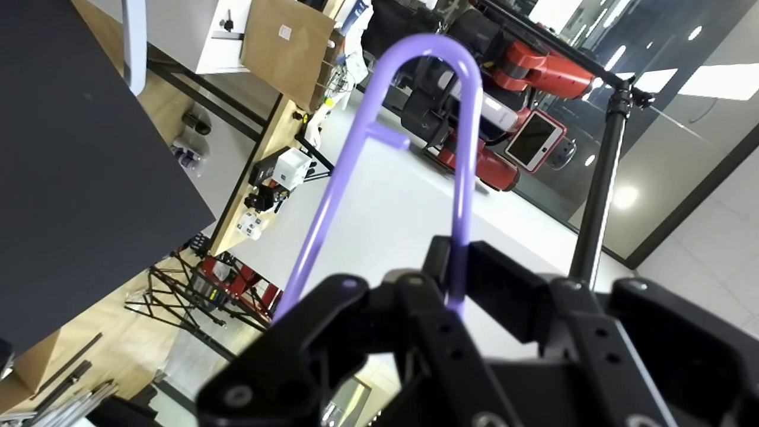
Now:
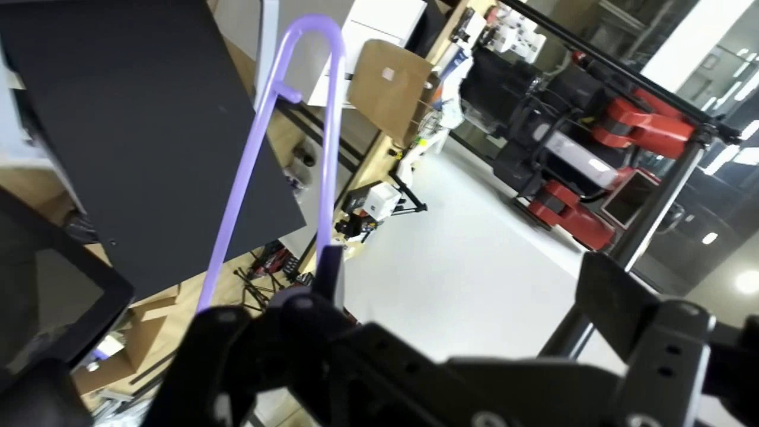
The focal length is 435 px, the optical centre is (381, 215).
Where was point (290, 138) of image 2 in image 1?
[177, 105]
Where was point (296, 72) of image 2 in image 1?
[169, 31]
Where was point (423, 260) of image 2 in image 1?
[342, 221]
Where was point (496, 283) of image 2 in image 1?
[415, 235]
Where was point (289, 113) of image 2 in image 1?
[172, 77]
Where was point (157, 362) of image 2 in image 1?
[59, 368]
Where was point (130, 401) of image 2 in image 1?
[33, 417]
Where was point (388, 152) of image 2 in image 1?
[292, 115]
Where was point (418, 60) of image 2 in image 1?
[317, 16]
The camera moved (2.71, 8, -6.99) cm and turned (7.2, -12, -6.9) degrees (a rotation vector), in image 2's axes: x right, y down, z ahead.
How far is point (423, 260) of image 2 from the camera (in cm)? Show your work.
In image 1: (342, 221)
Lens distortion: small
Corrected for the turn = (342, 221) rotated by (-7.2, 12, 6.9) degrees = (430, 277)
Disparity in y = 277 - 260 = 17 px
Pixels from centre = 277 - 215 = 62 px
Depth = (focal length × move down - pixels from centre × move ahead) / disparity = (435 × 8 - 62 × (-6.99)) / 17 = (3480 - (-433.38)) / 17 = 3913.38 / 17 = 230.2 cm
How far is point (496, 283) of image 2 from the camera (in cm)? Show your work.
In image 1: (415, 235)
Lens distortion: small
Corrected for the turn = (415, 235) rotated by (-7.2, 12, 6.9) degrees = (504, 302)
Disparity in y = 302 - 283 = 19 px
Pixels from centre = 302 - 215 = 87 px
Depth = (focal length × move down - pixels from centre × move ahead) / disparity = (435 × 8 - 87 × (-6.99)) / 19 = (3480 - (-608.13)) / 19 = 4088.13 / 19 = 215.2 cm
